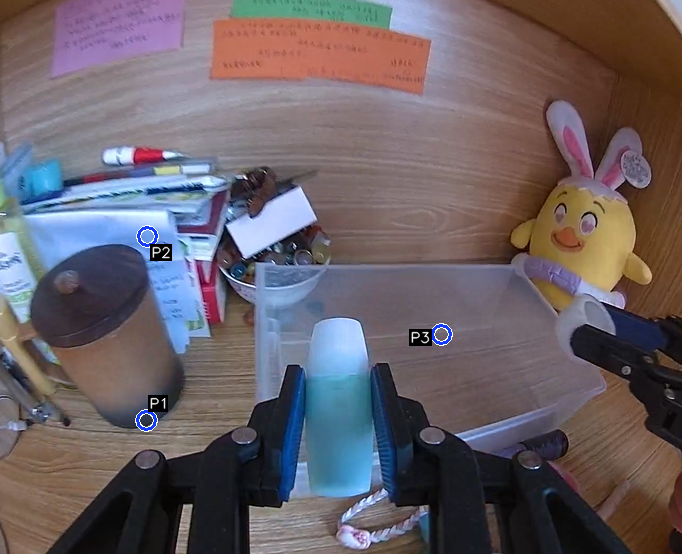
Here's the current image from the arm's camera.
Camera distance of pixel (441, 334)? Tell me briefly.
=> Estimated at 31.7cm.
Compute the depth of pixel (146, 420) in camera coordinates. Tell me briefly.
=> Depth: 19.3cm.
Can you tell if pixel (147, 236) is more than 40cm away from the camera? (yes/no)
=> No.
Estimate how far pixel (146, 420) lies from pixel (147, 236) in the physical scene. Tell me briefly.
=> Somewhere around 13.5cm.
